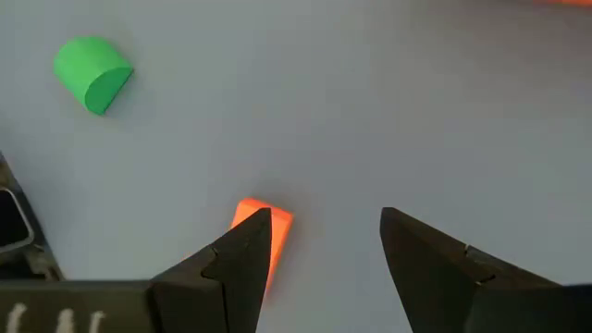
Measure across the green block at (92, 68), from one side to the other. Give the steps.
True size ≈ 3.5 cm
Opposite edges: (71, 91), (113, 47)
Size in the image = sqrt((113 - 71)^2 + (91 - 47)^2) = 61 px
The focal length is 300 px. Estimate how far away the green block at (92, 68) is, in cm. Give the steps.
Distance from the camera = focal length * true size / size in the image = 300 * 3.5 / 61 = 17.2 cm
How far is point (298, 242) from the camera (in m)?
0.163
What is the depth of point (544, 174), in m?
0.137
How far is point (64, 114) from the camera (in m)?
0.194
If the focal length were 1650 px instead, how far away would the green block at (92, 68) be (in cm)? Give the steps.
Distance from the camera = focal length * true size / size in the image = 1650 * 3.5 / 61 = 94.7 cm
